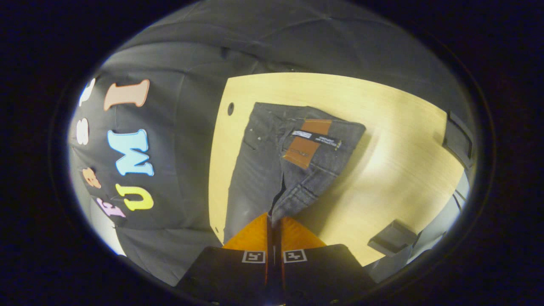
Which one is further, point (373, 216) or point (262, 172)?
point (262, 172)

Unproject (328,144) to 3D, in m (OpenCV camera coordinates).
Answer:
(0.073, -0.018, 0.166)

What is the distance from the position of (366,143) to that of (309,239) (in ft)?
0.535

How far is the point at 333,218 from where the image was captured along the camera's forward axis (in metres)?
0.198

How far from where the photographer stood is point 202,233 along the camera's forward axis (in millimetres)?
1070

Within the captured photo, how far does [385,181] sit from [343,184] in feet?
0.228

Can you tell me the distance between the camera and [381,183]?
0.144m

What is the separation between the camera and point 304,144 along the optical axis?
0.192 meters

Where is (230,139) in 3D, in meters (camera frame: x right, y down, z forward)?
(-0.146, -0.069, 0.458)

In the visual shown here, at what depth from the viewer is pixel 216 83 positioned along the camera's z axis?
1.859 ft

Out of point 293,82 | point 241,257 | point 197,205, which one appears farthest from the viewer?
point 197,205

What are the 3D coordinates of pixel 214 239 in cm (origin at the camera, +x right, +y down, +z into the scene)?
(-59.5, 96.3, 105.1)

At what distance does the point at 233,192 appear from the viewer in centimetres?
42.2

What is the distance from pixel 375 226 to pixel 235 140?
17.62 inches

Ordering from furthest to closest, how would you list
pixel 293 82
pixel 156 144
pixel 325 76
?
pixel 156 144 > pixel 293 82 > pixel 325 76

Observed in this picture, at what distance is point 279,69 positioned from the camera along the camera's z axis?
68.4cm

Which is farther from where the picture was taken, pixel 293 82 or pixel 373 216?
pixel 293 82

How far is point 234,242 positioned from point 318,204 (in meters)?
0.181

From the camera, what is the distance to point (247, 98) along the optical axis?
37.7cm

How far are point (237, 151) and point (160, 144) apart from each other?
19.12 inches

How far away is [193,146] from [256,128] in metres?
0.519

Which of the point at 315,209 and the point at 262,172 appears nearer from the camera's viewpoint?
the point at 315,209

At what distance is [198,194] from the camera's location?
848 millimetres
